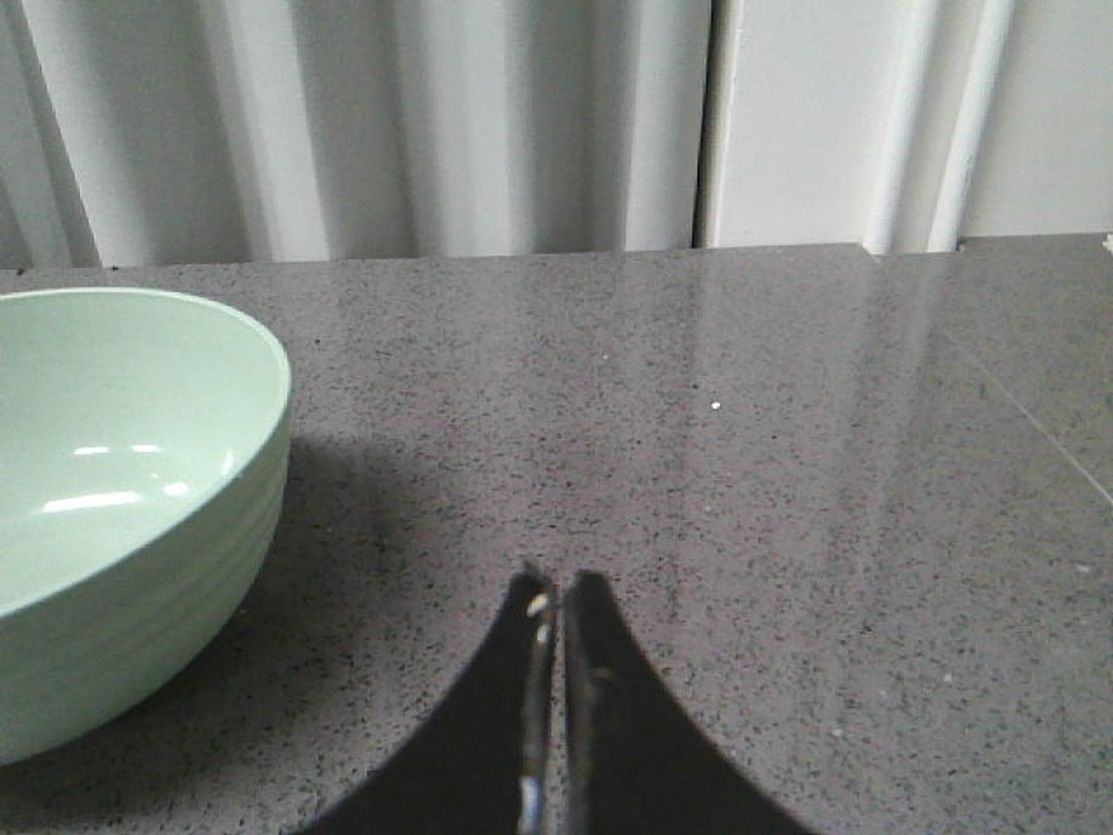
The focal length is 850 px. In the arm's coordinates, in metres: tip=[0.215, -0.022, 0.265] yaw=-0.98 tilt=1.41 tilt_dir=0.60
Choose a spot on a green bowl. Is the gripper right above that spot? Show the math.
Green bowl: pixel (124, 487)
Spot straight below the gripper: below the picture
Gap right in the picture ≈ -0.188 m
Gap up in the picture ≈ 0.213 m
Picture right, in the arm's axes = (cos(yaw), sin(yaw)) = (cos(-0.98), sin(-0.98)) = (0.557, -0.830)
Picture up, in the arm's axes = (-sin(yaw), cos(yaw)) = (0.830, 0.557)
Move = gap right × picture right + gap up × picture up = -0.188 × (0.557, -0.830) + 0.213 × (0.830, 0.557) = (0.072, 0.275) m
Target = tip + move = (0.215, -0.022) + (0.072, 0.275) = (0.287, 0.253) m
Distance to move = √(0.072² + 0.275²) = 0.284 m
Lined up (within 0.02 m)? 0.284 ≥ 0.02, so no
